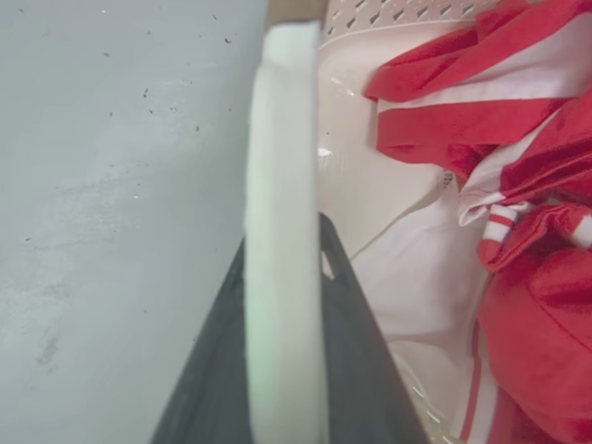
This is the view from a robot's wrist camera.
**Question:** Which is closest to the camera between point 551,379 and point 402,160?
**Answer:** point 551,379

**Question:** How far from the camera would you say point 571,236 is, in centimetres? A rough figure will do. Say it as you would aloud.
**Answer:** nineteen centimetres

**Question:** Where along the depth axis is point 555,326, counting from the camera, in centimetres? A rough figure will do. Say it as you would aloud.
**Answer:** eighteen centimetres

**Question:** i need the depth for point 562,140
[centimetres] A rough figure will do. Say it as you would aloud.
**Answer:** eighteen centimetres

